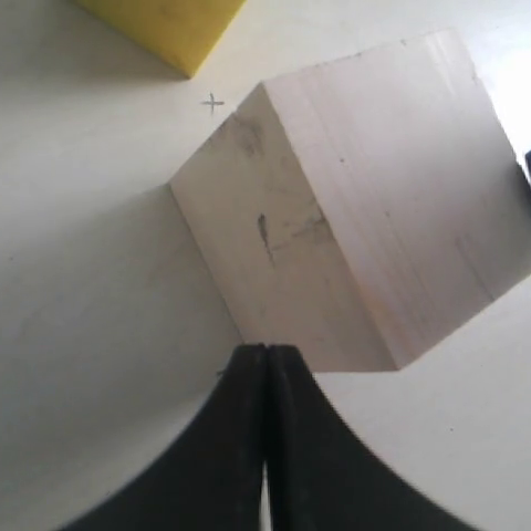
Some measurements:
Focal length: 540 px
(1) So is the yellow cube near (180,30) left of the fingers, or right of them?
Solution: That's left.
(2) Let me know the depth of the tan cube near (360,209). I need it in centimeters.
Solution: Depth: 12.5 cm.
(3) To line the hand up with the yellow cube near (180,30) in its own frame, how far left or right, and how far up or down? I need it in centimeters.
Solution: The gripper should go 3.2 cm to the left and 7.3 cm up.
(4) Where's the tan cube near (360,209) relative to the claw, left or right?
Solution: Right for the tan cube near (360,209).
